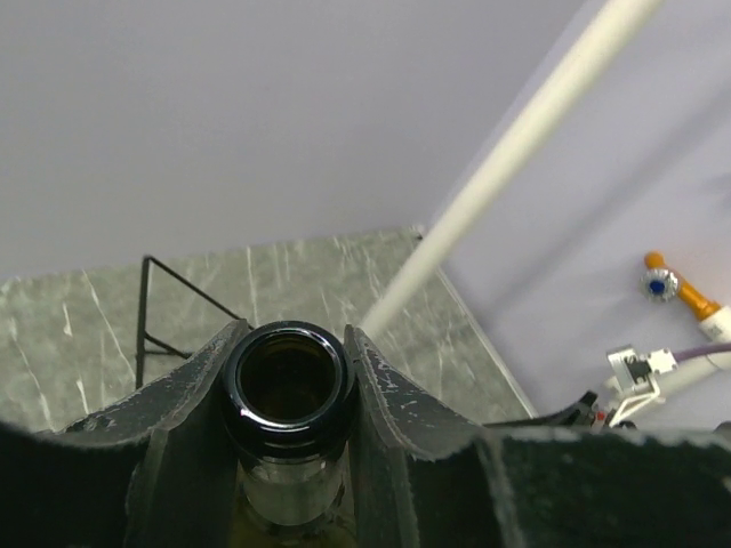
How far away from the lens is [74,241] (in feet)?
1.955

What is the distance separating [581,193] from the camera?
2.389ft

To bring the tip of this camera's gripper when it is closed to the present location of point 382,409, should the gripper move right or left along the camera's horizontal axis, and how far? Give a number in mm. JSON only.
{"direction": "right", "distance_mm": 23}

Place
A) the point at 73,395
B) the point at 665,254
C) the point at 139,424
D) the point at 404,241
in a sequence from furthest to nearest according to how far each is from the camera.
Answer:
the point at 404,241 > the point at 665,254 > the point at 73,395 > the point at 139,424

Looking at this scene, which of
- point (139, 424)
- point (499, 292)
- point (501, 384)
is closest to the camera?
point (139, 424)

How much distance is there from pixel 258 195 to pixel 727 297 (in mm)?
594

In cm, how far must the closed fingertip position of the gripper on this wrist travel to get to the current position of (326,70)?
50.7

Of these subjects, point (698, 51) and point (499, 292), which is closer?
point (698, 51)

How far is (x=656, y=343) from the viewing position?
68.0 cm

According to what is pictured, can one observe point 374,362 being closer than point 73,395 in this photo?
Yes

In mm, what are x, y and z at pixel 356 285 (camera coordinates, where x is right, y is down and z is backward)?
(-16, 20, -812)

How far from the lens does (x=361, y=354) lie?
0.423ft

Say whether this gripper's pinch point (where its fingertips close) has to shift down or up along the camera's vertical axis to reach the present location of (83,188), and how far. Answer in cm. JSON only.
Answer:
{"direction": "up", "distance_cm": 11.8}

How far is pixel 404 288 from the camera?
448 millimetres

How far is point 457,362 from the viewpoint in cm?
80.0

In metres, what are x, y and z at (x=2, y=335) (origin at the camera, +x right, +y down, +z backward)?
(-0.427, 0.072, -0.538)

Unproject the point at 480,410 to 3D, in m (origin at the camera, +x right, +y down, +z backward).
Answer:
(0.170, 0.205, -0.758)

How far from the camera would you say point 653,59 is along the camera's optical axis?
0.632 m

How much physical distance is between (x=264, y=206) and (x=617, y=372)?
0.494m

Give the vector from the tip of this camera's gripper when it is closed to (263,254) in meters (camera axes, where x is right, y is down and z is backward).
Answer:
(-0.143, -0.050, -0.627)

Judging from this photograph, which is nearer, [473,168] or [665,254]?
[665,254]

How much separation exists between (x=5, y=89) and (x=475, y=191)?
42.8 cm

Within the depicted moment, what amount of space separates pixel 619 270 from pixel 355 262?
0.390 m

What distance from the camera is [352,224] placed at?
86.7 centimetres

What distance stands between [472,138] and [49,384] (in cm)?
70.6

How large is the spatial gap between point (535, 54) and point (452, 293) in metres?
0.398

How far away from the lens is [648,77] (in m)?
0.639
